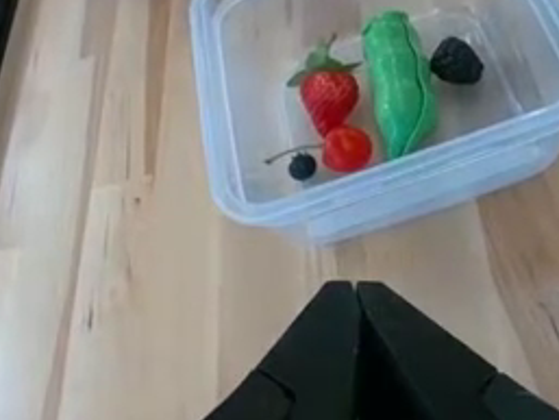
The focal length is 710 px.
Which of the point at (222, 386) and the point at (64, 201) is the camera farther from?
point at (64, 201)
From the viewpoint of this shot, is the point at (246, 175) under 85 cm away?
Yes
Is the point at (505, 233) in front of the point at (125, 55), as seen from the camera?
Yes
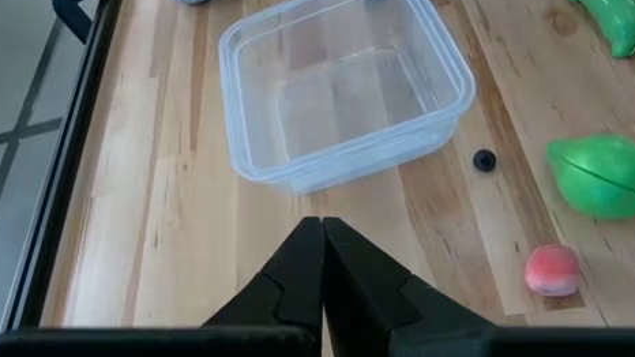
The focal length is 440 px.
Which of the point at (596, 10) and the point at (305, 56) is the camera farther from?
point at (305, 56)
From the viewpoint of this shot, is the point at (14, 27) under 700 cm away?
Yes
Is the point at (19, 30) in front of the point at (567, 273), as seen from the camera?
No
